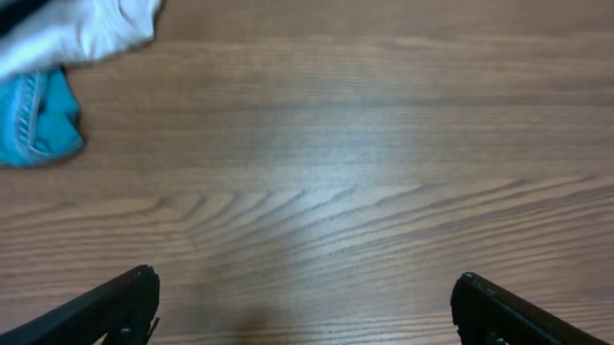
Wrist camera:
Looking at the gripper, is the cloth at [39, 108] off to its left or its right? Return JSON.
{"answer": "left"}
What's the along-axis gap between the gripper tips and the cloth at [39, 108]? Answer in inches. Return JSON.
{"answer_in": 8.3}
